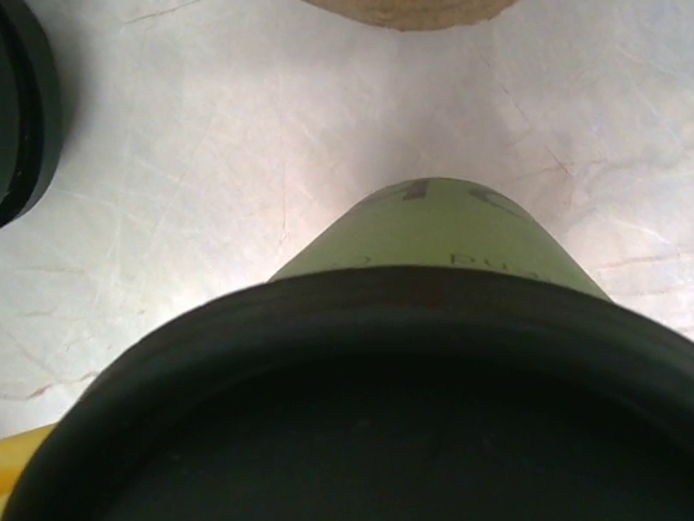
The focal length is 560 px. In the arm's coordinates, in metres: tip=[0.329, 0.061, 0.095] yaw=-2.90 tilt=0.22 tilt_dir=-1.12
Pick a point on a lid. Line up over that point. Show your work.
Lid: at (423, 446)
Spot straight below the gripper: (421, 265)
Error right in the picture ≈ 0.003 m
Error up in the picture ≈ 0.024 m (measured parallel to the ground, though from here the point appears below the landing spot)
Picture right, in the arm's axes = (cos(yaw), sin(yaw)) = (cos(-2.90), sin(-2.90)) = (-0.971, -0.239)
Picture up, in the arm's axes = (-sin(yaw), cos(yaw)) = (0.239, -0.971)
Move = error right × picture right + error up × picture up = 0.003 × (-0.971, -0.239) + 0.024 × (0.239, -0.971) = (0.003, -0.024) m
Goal = tip + move = (0.329, 0.061) + (0.003, -0.024) = (0.332, 0.037) m
Distance to move = √(0.003² + (-0.024)²) = 0.024 m
Lined up before the move (within 0.02 m)? 0.024 ≥ 0.02, so no
